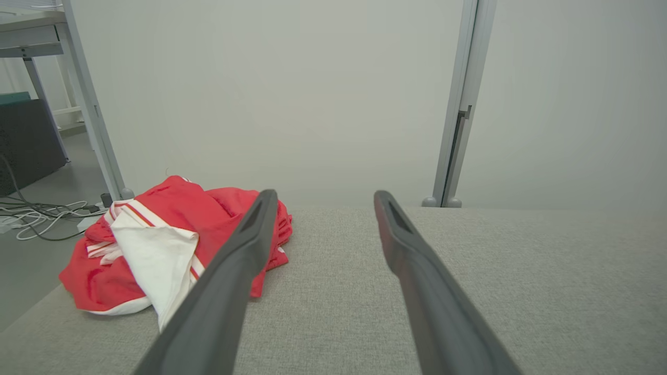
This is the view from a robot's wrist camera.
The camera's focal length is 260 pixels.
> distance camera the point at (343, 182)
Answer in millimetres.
Estimated at 737 millimetres.
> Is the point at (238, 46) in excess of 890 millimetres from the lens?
No.
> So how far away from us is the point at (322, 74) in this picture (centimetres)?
It's roughly 62.4 centimetres from the lens.
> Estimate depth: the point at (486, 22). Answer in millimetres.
It's about 554 millimetres away.
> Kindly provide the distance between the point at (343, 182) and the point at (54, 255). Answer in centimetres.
That's roughly 106.9 centimetres.
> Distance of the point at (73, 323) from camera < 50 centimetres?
Yes.
